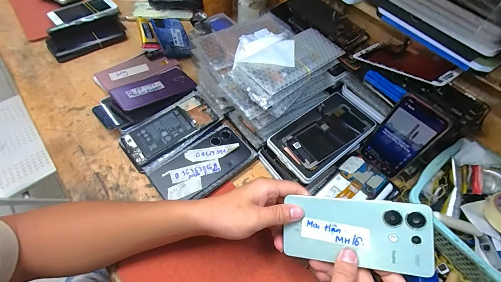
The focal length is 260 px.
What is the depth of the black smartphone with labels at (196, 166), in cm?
43.2
